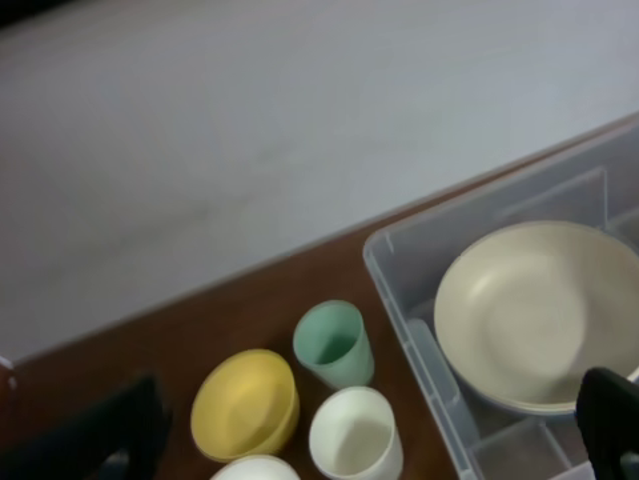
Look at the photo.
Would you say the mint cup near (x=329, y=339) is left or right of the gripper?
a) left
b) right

a

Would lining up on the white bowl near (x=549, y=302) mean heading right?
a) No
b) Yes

b

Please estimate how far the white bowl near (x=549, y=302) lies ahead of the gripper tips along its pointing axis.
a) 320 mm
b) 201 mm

a

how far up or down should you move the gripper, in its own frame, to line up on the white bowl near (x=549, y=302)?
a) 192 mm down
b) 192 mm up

a

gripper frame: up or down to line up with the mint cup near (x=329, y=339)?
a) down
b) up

a

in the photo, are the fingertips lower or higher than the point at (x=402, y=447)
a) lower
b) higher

b

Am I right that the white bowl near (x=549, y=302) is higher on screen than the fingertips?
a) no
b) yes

b

